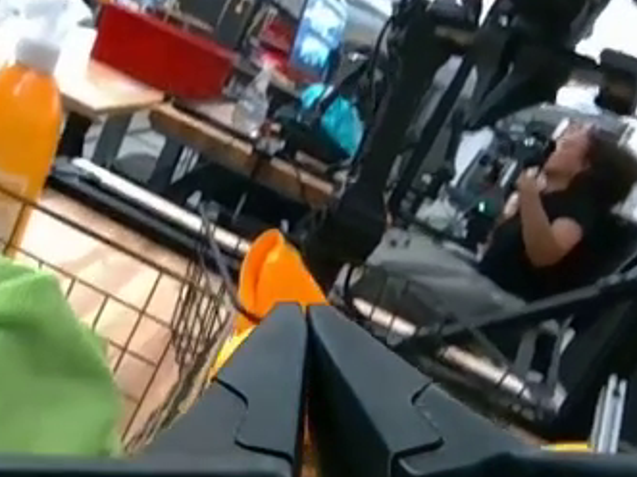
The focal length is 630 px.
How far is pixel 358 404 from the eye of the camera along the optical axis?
0.237 feet

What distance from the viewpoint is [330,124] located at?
2152 mm

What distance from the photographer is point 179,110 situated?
6.614 ft

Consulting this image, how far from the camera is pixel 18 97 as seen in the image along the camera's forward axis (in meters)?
0.43

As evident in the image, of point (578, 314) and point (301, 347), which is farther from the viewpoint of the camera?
point (578, 314)

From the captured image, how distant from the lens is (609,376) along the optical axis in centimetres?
80.0

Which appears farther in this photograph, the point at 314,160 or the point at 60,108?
the point at 314,160

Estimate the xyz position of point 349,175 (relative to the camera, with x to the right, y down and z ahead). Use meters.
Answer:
(0.035, -0.078, 0.780)

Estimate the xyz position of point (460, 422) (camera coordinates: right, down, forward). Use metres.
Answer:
(0.015, 0.019, 0.068)

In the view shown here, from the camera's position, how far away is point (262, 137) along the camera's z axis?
2097 mm

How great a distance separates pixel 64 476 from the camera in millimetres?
34

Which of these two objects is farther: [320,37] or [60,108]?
[320,37]

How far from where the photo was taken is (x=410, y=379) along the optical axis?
7.7cm

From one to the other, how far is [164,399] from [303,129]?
1.73 meters

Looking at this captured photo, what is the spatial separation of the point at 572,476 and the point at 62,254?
65.9cm

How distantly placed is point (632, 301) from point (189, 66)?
69.23 inches

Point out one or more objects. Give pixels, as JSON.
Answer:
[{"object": "person", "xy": [578, 181]}]

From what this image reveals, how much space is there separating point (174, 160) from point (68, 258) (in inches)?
60.04
